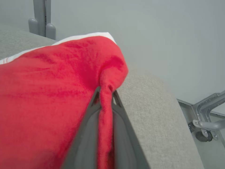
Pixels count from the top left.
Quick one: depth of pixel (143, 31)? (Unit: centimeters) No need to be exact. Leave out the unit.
47
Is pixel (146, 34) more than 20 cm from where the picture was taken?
Yes.
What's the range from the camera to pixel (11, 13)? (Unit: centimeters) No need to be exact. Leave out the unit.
41
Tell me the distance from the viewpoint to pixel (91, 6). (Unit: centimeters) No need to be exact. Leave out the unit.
40
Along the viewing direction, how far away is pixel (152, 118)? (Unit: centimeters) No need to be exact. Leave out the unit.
19
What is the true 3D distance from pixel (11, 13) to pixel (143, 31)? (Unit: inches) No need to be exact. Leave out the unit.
21
